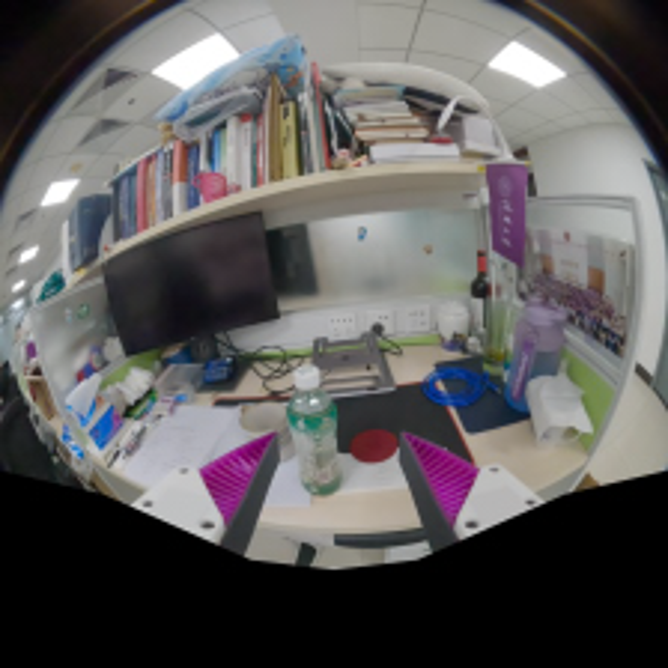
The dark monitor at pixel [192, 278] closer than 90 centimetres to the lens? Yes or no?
yes
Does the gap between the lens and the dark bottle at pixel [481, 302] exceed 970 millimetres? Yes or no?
no
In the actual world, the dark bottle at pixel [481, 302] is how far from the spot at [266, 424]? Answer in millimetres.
637 millimetres or so.
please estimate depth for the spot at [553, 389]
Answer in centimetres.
Estimated at 30.2 centimetres.
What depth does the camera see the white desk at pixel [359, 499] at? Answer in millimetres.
Close to 336 millimetres.
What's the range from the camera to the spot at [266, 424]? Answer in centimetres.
47.2 centimetres, roughly.
